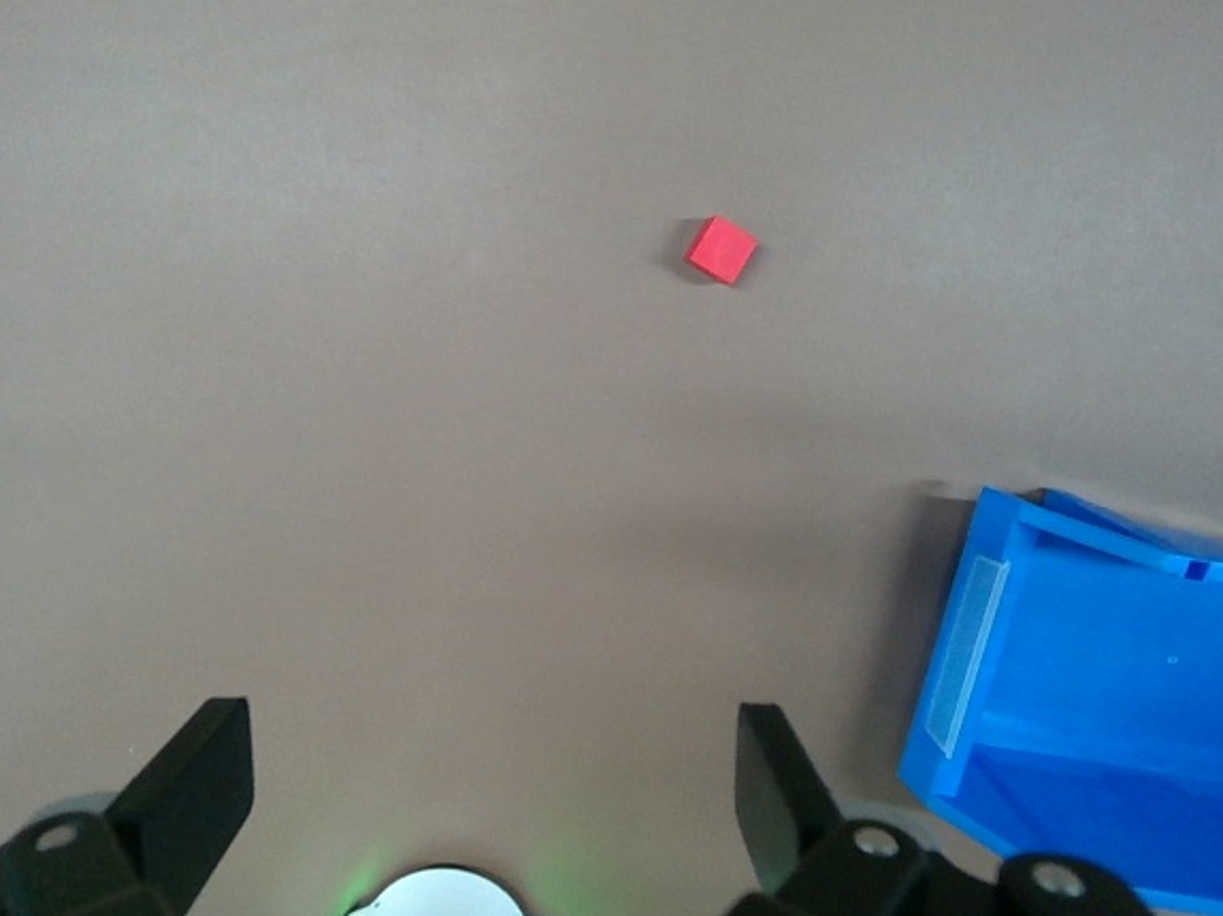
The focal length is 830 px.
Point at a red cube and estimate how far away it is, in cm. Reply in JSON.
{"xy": [723, 243], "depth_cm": 58.0}
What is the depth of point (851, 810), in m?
0.690
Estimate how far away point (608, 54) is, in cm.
57.8
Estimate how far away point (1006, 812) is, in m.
0.604
